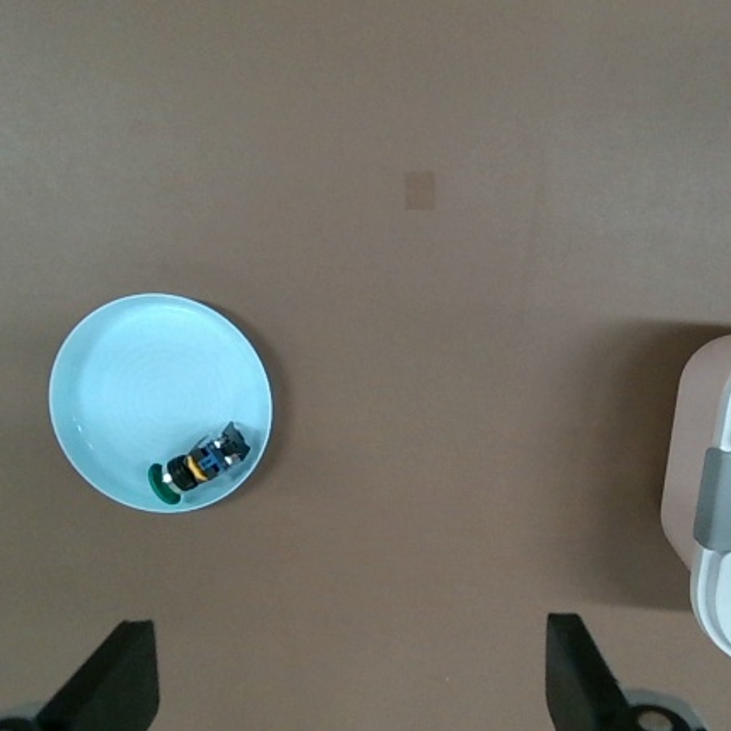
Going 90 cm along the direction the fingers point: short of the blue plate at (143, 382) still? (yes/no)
no
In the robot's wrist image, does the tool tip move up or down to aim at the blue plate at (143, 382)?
up
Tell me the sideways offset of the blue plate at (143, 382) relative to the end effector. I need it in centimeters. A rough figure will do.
20 cm to the left
